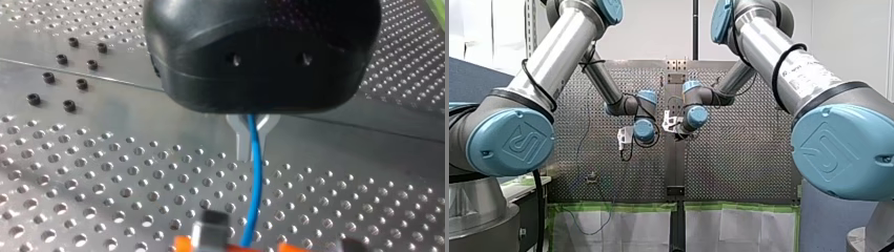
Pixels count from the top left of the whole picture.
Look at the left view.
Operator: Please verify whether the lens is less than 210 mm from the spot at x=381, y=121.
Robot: No
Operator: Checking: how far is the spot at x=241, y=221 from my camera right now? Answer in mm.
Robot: 247 mm
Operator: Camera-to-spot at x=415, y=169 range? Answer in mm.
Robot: 318 mm
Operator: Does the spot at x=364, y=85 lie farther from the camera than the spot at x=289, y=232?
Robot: Yes
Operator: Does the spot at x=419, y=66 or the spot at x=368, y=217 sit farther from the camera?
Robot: The spot at x=419, y=66
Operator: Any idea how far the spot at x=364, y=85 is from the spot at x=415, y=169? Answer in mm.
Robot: 124 mm
